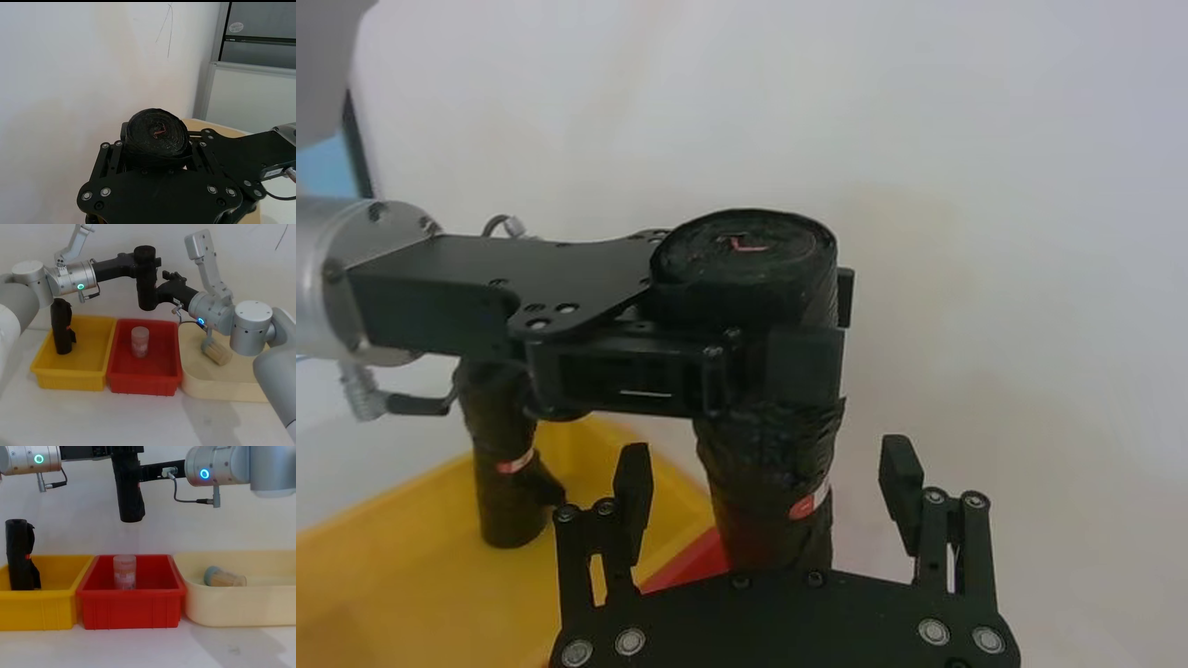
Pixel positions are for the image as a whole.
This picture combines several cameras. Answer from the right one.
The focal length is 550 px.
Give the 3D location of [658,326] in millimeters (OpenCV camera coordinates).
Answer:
(-22, -2, 139)

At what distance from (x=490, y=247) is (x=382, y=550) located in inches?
12.16

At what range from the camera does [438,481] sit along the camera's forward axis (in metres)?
0.398

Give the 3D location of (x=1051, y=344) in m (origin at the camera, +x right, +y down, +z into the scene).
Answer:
(0.123, 0.004, 0.217)

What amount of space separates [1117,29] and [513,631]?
1.476 ft

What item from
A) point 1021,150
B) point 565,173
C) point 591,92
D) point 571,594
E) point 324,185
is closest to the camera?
point 571,594

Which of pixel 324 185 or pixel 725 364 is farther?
pixel 324 185

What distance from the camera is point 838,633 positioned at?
0.097 m

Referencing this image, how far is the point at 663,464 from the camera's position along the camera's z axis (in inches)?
16.74

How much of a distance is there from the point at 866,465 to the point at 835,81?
19.7 cm

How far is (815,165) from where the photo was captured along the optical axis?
264mm

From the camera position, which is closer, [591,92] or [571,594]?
[571,594]

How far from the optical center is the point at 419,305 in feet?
0.538

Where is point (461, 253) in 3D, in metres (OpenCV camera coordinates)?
(-0.095, -0.027, 0.183)

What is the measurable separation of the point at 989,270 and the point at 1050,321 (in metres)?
0.031

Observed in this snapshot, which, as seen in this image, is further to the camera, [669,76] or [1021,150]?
[669,76]

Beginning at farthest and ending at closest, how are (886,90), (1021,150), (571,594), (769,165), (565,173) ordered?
(565,173), (769,165), (886,90), (1021,150), (571,594)

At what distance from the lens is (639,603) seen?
4.19 inches

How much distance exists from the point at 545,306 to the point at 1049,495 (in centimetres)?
22.2

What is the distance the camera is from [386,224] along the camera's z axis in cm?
18.7

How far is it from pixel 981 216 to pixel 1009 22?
70 mm

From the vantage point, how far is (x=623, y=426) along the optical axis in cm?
46.0

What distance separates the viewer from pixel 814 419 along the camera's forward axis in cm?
14.8
